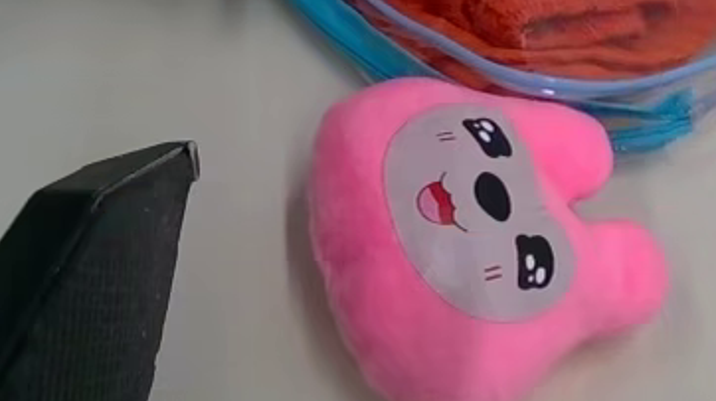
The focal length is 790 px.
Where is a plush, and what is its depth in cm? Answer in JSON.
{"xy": [467, 275], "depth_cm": 19.6}
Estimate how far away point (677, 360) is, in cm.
23.5
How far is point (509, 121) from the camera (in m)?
0.23
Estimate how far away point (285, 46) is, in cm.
31.9
